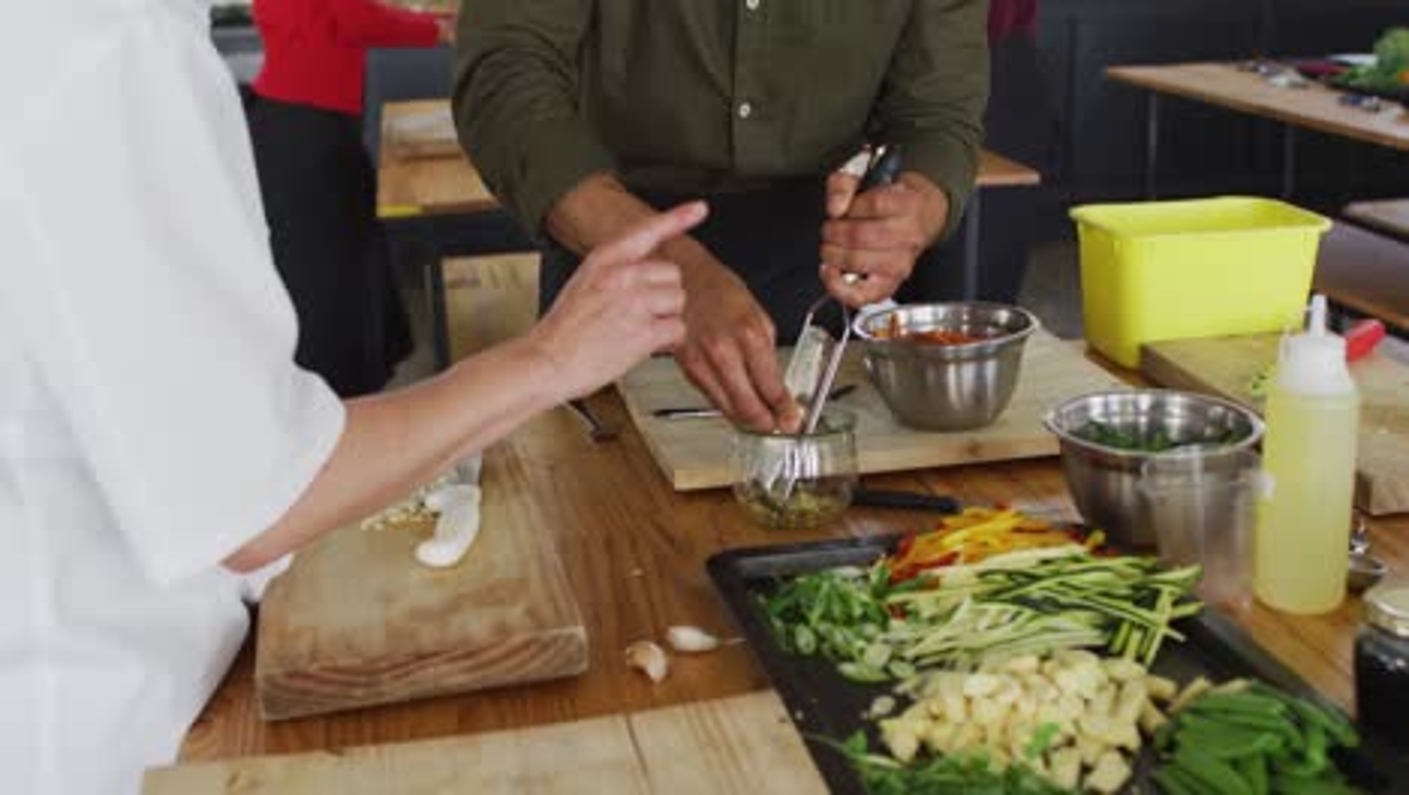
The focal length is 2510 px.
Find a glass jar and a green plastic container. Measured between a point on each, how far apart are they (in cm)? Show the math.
Glass jar: at (799, 465), depth ≈ 205.1 cm
Green plastic container: at (1193, 269), depth ≈ 245.4 cm
Gap in the image plane ≈ 44.0 cm
Depth gap = 245.4 − 205.1 = 40.3 cm
Distance = √(gap in the image plane² + depth gap²) = √(44.0² + 40.3²) = 59.7 cm
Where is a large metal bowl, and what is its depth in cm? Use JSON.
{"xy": [1124, 465], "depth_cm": 192.0}
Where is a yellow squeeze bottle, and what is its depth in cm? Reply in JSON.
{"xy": [1308, 474], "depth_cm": 185.8}
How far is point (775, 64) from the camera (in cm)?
261.8
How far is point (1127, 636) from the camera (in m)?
1.815
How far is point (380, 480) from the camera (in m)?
1.695
